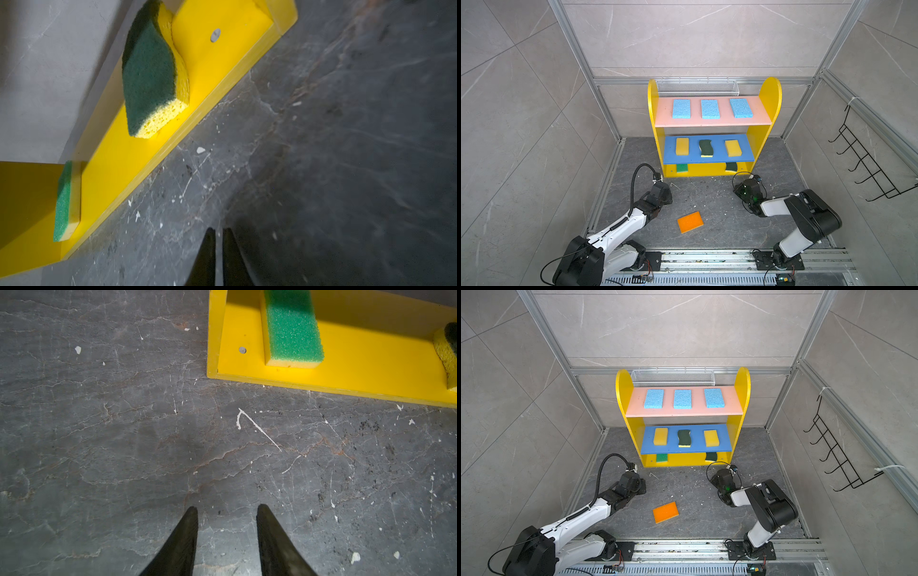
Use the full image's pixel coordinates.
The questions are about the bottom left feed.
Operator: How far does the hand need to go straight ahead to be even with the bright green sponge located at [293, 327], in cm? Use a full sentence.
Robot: To be level with the bright green sponge located at [293, 327], the gripper must still advance 17.0 cm.
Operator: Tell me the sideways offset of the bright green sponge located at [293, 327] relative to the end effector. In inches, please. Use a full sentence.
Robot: In the left-right direction, the bright green sponge located at [293, 327] is displaced from the claw by 3.3 in to the right.
